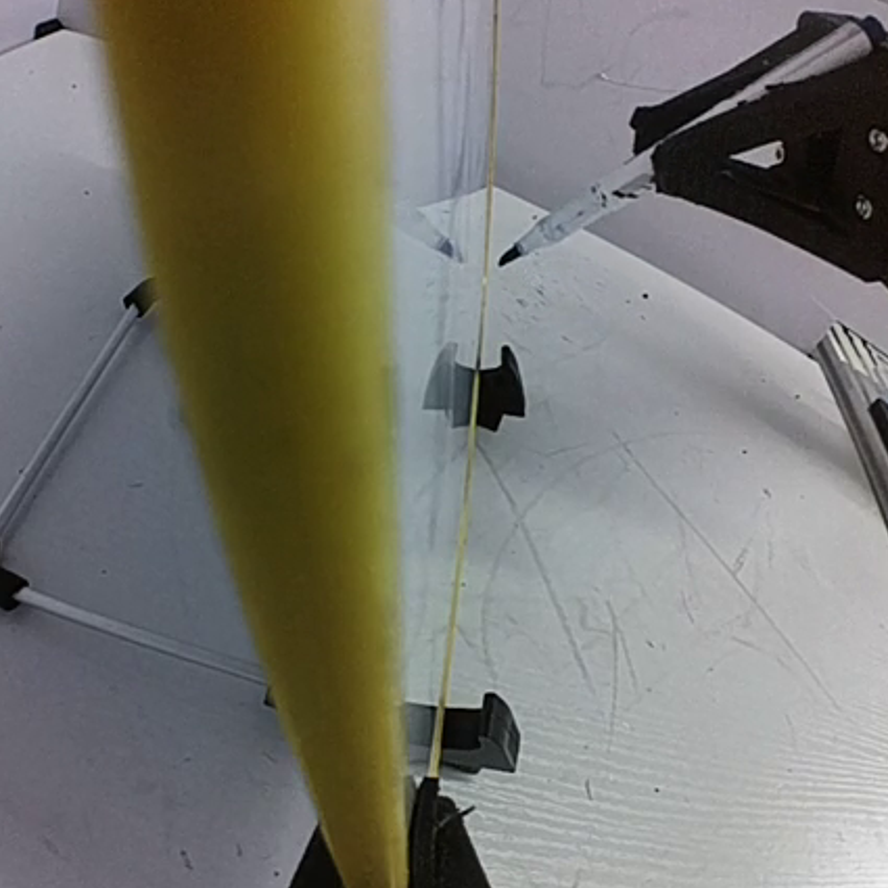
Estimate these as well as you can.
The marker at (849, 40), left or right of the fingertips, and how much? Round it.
Estimate: 12 cm right.
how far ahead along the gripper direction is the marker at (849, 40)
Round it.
Approximately 11 cm.
